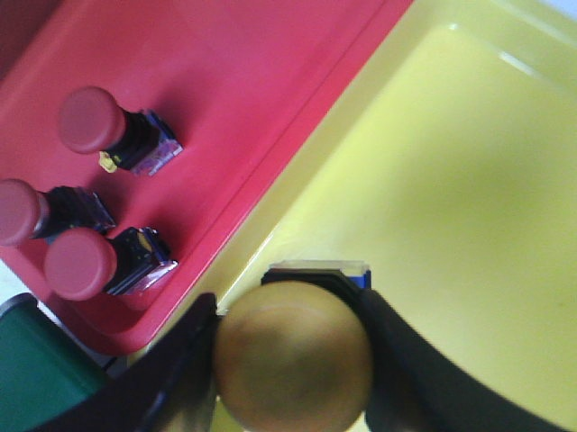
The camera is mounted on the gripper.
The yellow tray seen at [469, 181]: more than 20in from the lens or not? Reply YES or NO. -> NO
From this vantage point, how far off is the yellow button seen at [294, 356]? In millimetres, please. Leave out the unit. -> 92
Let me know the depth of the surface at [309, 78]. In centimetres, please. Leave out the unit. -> 30.1
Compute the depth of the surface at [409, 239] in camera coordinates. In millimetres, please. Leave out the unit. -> 277
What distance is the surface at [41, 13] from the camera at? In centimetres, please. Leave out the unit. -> 34.5
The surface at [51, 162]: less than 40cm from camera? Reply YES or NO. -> YES
